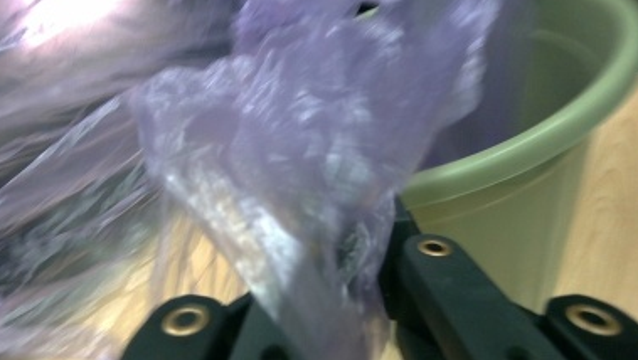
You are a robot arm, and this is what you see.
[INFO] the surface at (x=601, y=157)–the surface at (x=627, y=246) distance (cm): 10.7
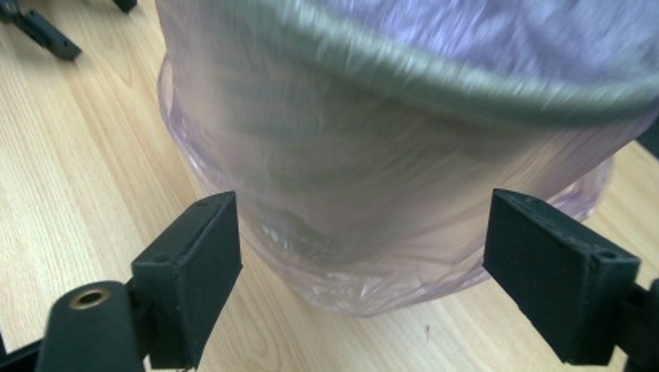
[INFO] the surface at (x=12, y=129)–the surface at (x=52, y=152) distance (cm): 3.6
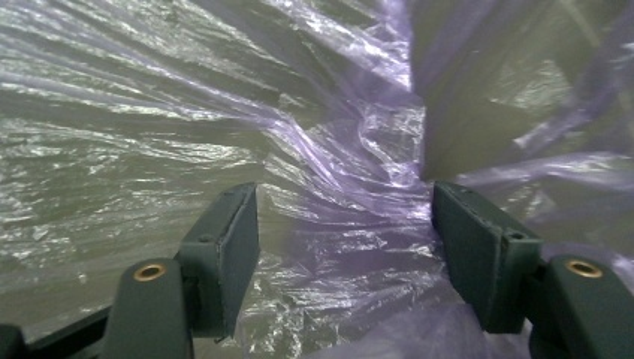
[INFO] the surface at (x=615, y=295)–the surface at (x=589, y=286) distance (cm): 0.3
